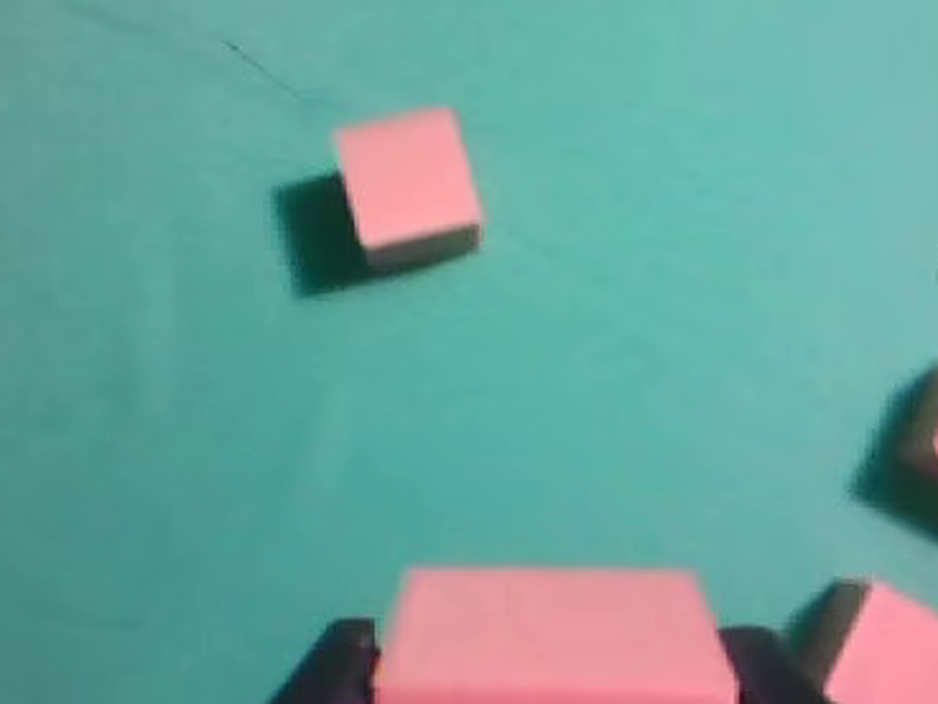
### Hey, how wide's the single cube at column 404, row 187?
A) 3cm
B) 2cm
C) 1cm
A)

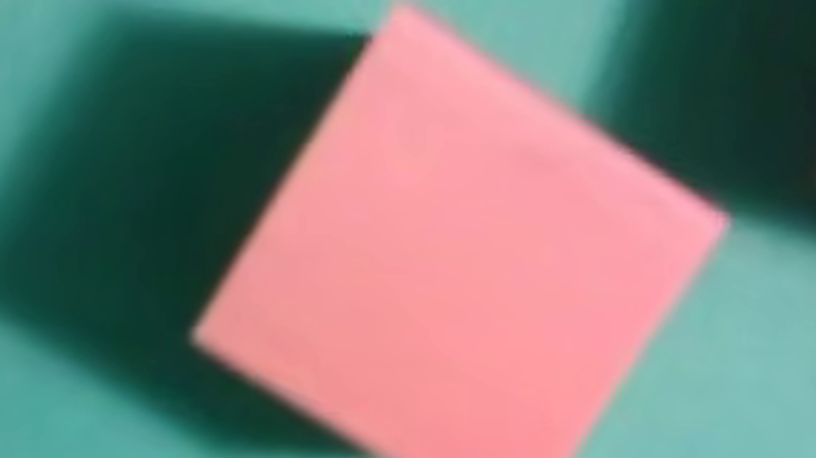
### Hey, how wide's the loose cube at column 465, row 261?
A) 5cm
B) 3cm
B)

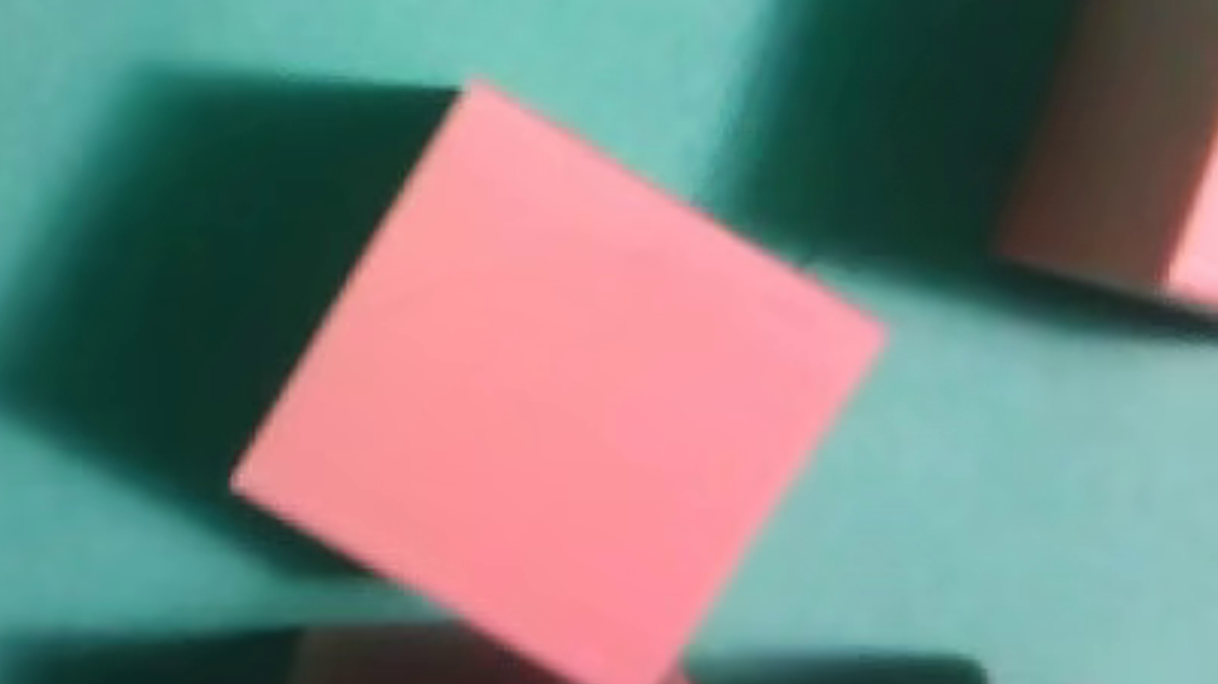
### Hey, how wide's the rotated cube at column 554, row 387? Round it.
3cm

